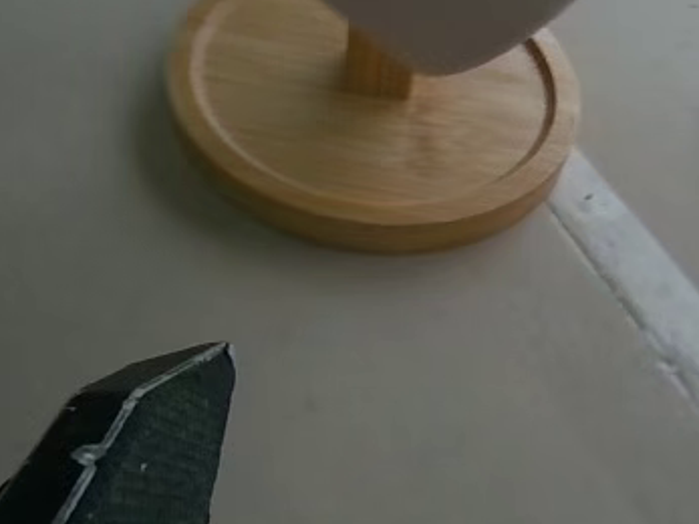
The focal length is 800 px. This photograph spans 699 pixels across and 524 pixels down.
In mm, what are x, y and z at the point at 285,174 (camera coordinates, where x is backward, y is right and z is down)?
(-207, -16, -22)

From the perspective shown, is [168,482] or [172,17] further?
[172,17]

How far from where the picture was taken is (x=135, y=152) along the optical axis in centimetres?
21.4

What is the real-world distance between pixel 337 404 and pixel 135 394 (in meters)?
0.101

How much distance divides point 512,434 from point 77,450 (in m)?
0.123

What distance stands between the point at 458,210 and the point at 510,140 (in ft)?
0.115

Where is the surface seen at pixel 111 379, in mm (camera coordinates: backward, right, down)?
(-86, -25, 12)

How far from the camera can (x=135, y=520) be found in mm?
73

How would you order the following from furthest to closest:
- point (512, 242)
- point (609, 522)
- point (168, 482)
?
point (512, 242)
point (609, 522)
point (168, 482)

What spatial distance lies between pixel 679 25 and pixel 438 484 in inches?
8.59

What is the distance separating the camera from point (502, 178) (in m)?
0.216

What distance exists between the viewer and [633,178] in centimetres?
23.7

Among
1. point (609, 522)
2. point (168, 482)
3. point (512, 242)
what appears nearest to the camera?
point (168, 482)

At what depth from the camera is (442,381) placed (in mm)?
183

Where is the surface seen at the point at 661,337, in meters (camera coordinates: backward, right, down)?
(-0.200, 0.082, 0.020)

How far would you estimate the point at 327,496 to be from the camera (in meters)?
0.161

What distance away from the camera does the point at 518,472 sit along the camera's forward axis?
170mm

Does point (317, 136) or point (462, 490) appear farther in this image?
point (317, 136)

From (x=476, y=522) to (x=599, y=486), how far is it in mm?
30

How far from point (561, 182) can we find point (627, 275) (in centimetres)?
3.6

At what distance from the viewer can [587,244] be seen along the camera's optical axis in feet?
0.716

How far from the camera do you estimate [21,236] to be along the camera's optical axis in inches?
7.51

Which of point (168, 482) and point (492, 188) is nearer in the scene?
point (168, 482)
